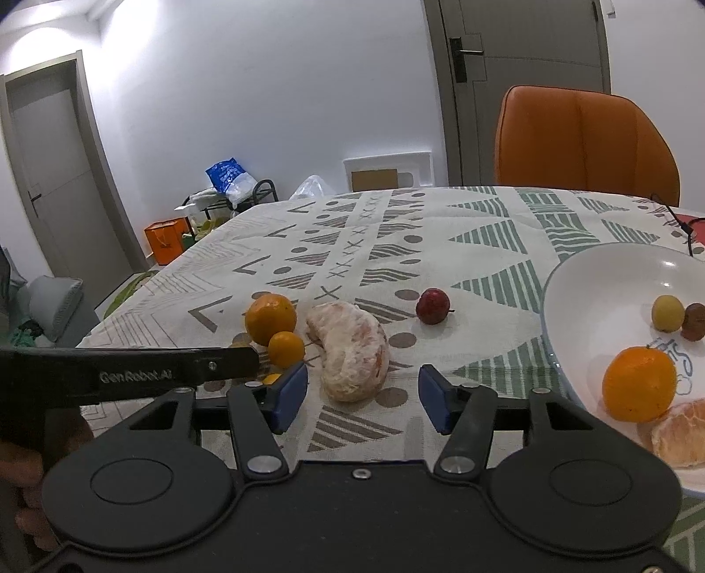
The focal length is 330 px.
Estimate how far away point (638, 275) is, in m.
0.188
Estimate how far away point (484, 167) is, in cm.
150.4
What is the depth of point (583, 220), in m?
0.310
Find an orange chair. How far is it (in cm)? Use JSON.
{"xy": [586, 141], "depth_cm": 55.7}
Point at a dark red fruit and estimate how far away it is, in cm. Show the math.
Pixel: (433, 305)
Opposite edges: (422, 322), (443, 291)
Size in pixels = sqrt((443 - 422)^2 + (322 - 291)^2) = 37 px
True size: about 2.6 cm
Distance = focal length * true size / size in pixels = 330 * 2.6 / 37 = 23.2 cm
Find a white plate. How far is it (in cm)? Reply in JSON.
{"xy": [591, 282], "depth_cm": 19.2}
